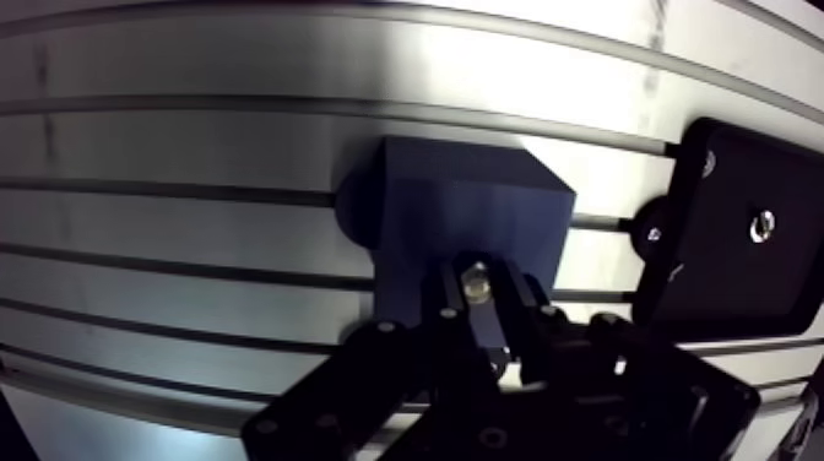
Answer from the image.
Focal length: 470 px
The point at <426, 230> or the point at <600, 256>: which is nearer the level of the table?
the point at <600, 256>
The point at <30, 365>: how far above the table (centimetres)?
0.0 cm
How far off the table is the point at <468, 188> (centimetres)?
6.7 cm
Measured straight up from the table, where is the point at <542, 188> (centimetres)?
6.6 cm
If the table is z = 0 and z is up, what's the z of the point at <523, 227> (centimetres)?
6.8 cm
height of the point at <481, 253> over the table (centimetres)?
6.9 cm
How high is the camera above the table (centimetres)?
23.2 cm
